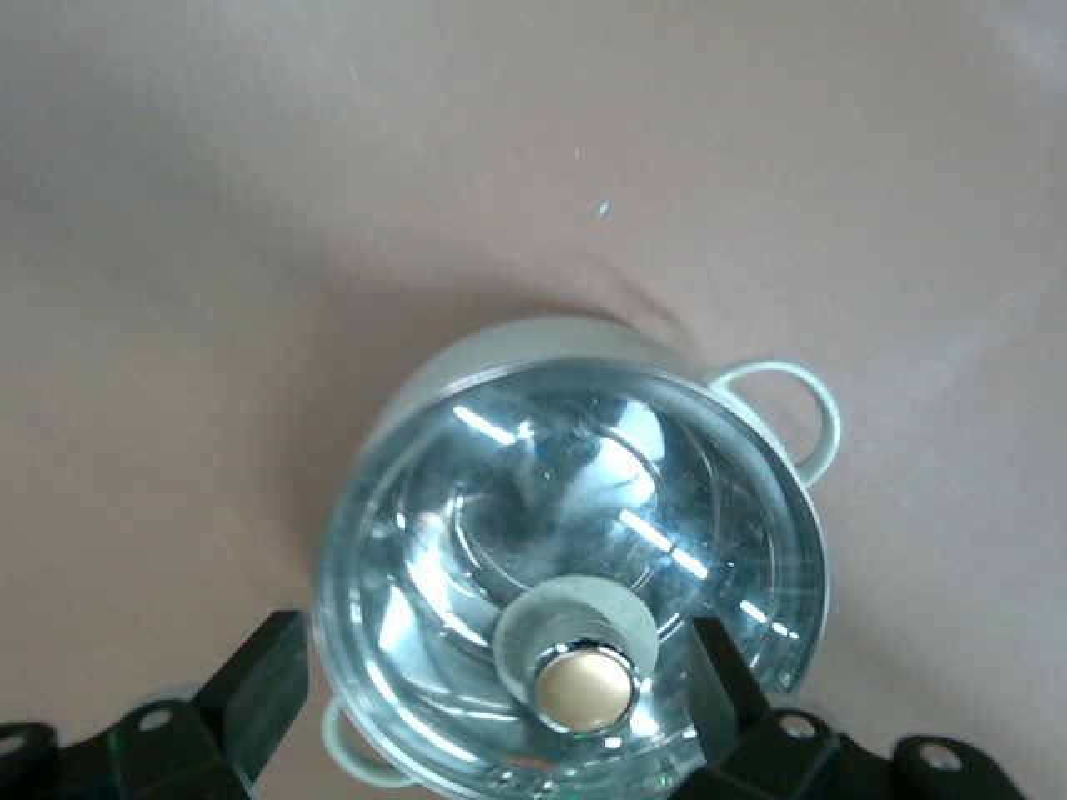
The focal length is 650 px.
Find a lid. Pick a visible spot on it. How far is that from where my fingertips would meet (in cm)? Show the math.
Where the fingertips would meet: pixel (498, 651), depth ≈ 16.4 cm
Lid: pixel (430, 684), depth ≈ 31.6 cm
Ahead = object depth − fingertip depth = 31.6 − 16.4 = 15.2 cm
Right of the fingertips ≈ -4.3 cm
Down from the fingertips ≈ 7.4 cm
Distance = √(ahead² + right² + down²) = √(15.2² + (-4.3)² + 7.4²) = 17.4 cm
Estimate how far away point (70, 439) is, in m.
0.41
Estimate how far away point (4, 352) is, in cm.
39.5
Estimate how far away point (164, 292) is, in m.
0.39
